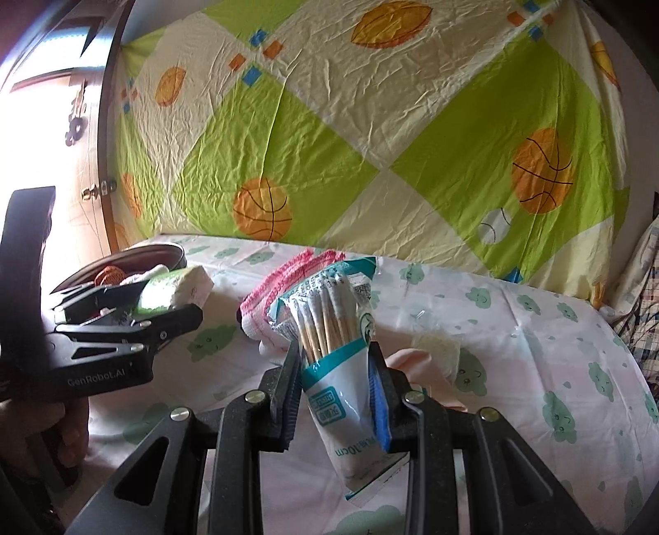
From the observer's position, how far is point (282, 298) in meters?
0.129

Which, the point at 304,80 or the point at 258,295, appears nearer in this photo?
the point at 258,295

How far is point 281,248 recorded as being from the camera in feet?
1.698

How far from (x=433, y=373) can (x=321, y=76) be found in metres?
0.468

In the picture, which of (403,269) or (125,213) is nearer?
(403,269)

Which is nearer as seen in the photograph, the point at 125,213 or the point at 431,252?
the point at 431,252

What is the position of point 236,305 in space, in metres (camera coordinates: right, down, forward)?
(-0.130, 0.030, 0.324)

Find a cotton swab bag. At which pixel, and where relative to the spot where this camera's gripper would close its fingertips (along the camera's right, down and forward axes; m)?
[337,329], offset (0.001, -0.016, -0.020)

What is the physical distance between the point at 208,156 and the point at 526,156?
639mm

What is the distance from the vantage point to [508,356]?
0.226 metres

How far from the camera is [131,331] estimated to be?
103mm

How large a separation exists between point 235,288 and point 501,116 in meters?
0.519

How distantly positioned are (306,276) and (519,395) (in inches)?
9.15

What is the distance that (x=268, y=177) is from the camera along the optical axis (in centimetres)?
45.5

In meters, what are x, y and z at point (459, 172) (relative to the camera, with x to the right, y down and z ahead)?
(0.214, -0.188, 0.360)

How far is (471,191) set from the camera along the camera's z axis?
0.367 metres

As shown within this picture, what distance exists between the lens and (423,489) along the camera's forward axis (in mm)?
40

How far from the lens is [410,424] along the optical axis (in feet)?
0.224
